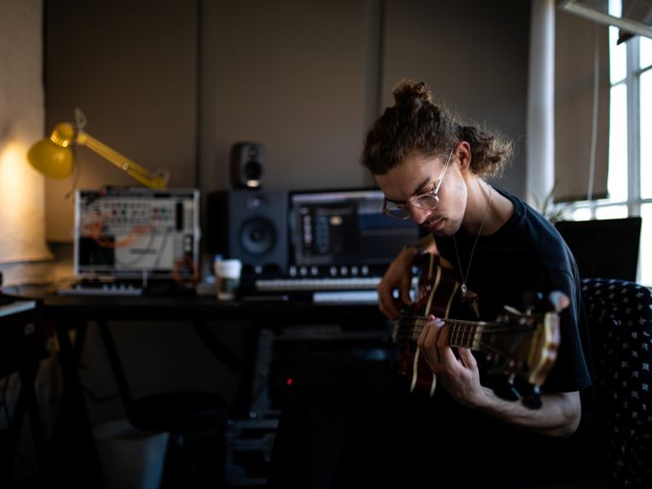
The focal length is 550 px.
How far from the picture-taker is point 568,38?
8.07 feet

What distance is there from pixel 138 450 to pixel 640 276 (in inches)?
82.5

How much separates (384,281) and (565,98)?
1.35m

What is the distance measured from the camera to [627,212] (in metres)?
2.17

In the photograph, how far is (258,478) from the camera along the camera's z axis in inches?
88.7

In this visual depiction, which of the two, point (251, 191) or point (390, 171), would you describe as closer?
point (390, 171)

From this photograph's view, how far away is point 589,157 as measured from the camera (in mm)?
2286

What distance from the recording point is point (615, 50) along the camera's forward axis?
2.18m

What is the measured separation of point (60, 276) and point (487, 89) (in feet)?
7.93

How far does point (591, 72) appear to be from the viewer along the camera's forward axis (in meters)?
2.28

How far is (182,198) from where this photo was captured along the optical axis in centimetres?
248

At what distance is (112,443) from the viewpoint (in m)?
2.19

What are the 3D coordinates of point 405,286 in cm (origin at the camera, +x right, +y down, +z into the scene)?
(26, 14, 178)

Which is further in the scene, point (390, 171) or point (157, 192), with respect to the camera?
point (157, 192)

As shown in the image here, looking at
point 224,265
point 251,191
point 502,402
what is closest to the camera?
point 502,402

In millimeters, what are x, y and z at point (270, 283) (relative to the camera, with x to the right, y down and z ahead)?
(-231, 163, 2256)

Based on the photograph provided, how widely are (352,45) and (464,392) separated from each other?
87.4 inches

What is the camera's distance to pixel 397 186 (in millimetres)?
1272

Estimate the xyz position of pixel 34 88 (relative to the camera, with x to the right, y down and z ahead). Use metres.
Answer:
(-1.42, -0.76, 2.67)

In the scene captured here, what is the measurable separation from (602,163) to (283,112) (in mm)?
1530

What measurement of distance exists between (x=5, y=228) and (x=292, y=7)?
1.75 metres

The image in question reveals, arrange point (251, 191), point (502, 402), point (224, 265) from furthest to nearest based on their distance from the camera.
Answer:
point (251, 191), point (224, 265), point (502, 402)

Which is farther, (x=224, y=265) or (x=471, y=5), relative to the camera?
(x=471, y=5)
